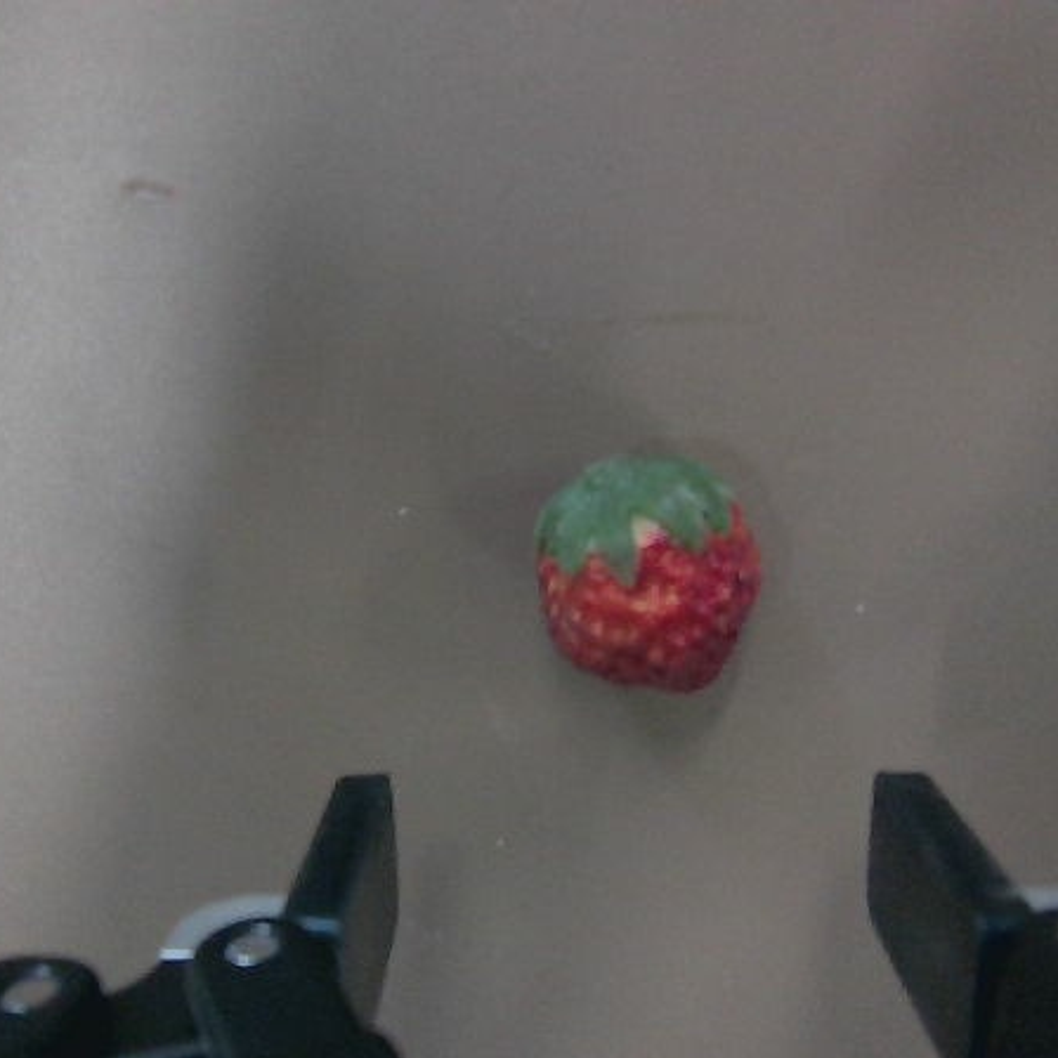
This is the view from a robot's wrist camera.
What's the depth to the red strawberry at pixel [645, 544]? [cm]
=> 14.8
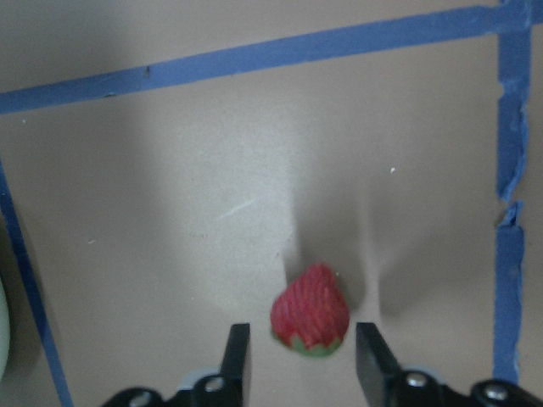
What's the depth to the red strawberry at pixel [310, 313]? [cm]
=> 14.7
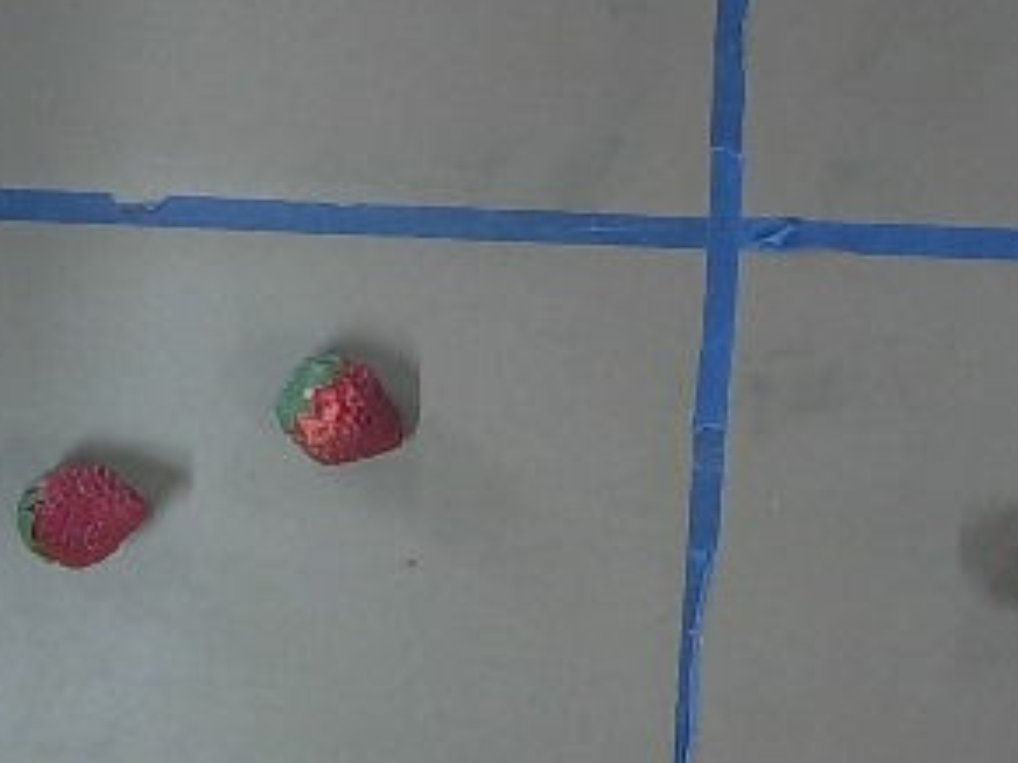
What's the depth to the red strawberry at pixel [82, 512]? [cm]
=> 48.4
